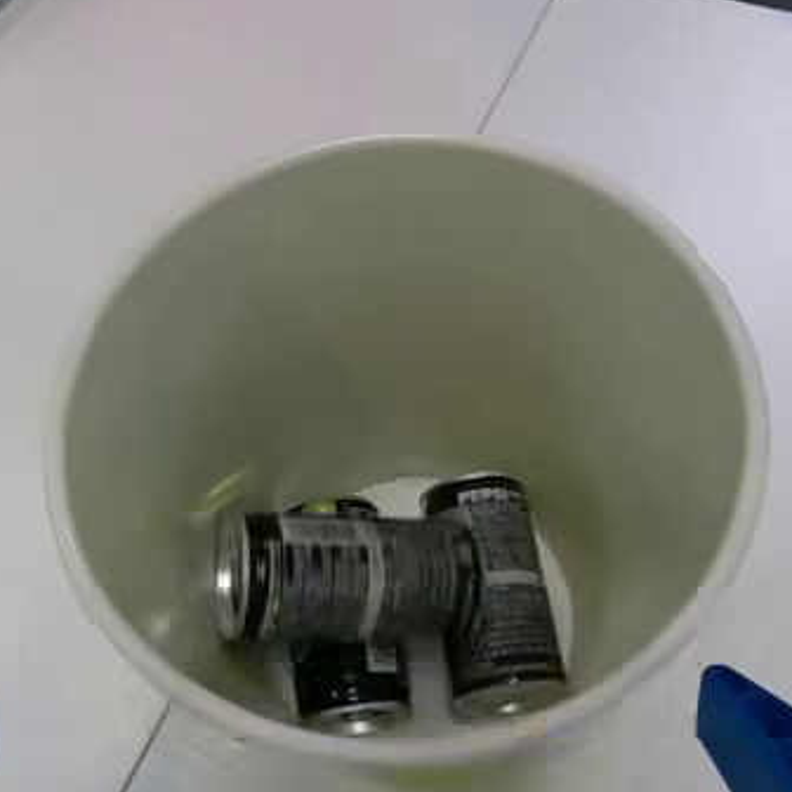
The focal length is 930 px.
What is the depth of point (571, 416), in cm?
38.8
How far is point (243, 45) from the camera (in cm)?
68.2
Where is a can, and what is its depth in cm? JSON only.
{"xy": [258, 573], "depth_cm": 35.3}
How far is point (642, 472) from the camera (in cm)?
34.9
